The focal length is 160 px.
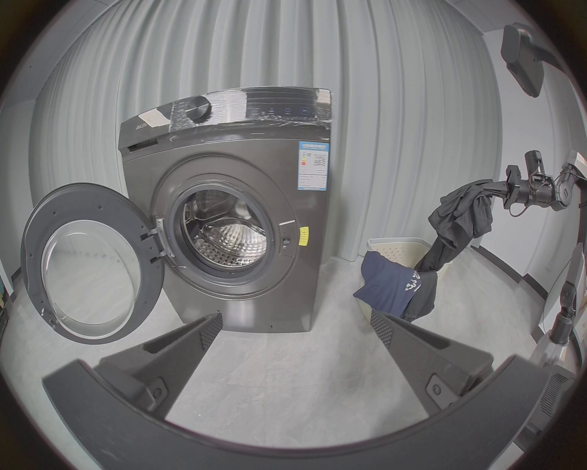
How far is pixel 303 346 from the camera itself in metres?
0.580

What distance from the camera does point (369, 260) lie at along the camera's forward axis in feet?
1.953

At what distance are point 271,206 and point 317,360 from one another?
0.606 metres

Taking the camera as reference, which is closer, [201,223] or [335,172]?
[201,223]

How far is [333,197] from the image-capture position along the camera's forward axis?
0.919 m

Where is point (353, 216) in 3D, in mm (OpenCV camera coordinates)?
(399, -118, 1017)

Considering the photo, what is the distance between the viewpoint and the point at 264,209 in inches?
15.63

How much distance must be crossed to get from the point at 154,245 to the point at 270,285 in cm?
38.0

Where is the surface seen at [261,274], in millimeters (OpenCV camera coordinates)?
(-98, 122, 478)

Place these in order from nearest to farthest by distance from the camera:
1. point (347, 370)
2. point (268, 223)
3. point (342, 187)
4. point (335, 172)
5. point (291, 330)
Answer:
1. point (268, 223)
2. point (347, 370)
3. point (291, 330)
4. point (335, 172)
5. point (342, 187)

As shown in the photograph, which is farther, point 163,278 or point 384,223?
point 384,223

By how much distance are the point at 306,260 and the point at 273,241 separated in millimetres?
112

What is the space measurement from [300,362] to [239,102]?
84.2 centimetres

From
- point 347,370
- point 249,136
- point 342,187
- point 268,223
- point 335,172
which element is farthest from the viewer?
point 342,187

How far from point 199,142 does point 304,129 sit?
0.798ft

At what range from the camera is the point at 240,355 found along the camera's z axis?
20.81 inches

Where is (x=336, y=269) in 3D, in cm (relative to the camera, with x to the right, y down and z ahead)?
(30.1, 24.4, 107.5)

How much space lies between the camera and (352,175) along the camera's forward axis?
92.7 centimetres

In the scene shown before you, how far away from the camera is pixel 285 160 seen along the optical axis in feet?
1.108

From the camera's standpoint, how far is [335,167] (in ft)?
2.733

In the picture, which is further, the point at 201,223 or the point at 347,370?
the point at 201,223

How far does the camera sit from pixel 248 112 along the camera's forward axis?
28.2cm

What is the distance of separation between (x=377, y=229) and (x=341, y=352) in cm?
82.6
